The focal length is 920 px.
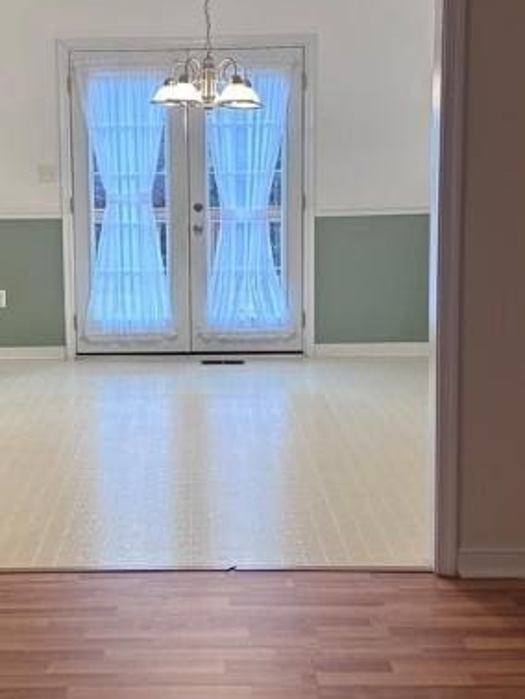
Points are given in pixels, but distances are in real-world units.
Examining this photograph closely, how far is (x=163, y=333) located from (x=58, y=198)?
46.1 inches

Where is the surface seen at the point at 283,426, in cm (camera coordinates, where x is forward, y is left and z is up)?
(465, -10, -37)

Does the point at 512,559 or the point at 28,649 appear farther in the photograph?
the point at 512,559

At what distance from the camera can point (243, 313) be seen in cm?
634

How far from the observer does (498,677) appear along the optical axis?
96.9 inches

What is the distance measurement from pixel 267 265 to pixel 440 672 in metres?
4.08

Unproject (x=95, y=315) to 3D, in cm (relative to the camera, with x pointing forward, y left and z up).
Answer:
(626, 116, 24)

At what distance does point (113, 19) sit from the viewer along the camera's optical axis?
5.89m

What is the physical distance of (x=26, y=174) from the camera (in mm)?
6040

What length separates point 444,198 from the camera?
111 inches

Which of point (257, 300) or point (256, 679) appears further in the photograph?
point (257, 300)

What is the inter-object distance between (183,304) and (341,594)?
3.66m

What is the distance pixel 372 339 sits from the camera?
6.37 m

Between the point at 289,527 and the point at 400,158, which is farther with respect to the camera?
the point at 400,158

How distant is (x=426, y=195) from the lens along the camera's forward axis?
20.4 ft

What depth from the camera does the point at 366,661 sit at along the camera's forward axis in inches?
99.0

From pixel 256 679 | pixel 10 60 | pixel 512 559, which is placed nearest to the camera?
pixel 256 679

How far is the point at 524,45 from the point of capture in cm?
274

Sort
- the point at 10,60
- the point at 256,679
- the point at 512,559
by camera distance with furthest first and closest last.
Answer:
the point at 10,60
the point at 512,559
the point at 256,679

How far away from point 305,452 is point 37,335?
2691mm

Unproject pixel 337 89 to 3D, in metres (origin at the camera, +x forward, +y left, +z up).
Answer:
(6.08, -0.50, 1.74)

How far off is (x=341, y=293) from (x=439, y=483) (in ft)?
11.2

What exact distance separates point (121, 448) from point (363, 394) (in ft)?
5.30
